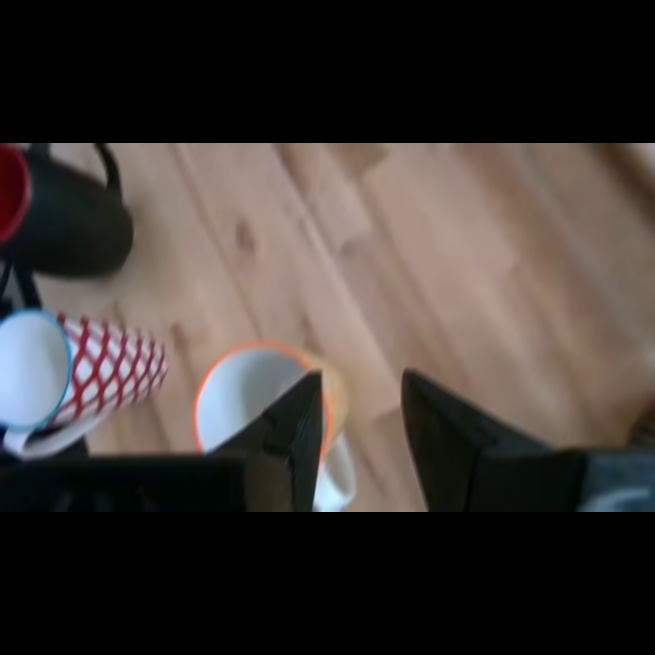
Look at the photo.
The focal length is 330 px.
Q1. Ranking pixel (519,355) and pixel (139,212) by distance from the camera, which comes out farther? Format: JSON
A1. {"value": "pixel (139,212)"}

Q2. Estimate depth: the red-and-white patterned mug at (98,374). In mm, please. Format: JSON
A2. {"value_mm": 241}

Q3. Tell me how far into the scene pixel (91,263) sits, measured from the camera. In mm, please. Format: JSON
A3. {"value_mm": 303}

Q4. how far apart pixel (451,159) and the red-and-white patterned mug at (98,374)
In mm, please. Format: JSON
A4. {"value_mm": 327}

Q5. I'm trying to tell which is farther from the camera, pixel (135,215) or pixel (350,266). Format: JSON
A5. {"value": "pixel (135,215)"}

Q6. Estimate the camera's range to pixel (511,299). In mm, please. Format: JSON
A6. {"value_mm": 259}

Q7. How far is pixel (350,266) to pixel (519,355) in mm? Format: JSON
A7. {"value_mm": 153}

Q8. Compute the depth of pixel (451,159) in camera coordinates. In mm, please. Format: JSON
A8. {"value_mm": 279}

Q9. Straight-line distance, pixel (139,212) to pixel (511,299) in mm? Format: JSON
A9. {"value_mm": 374}

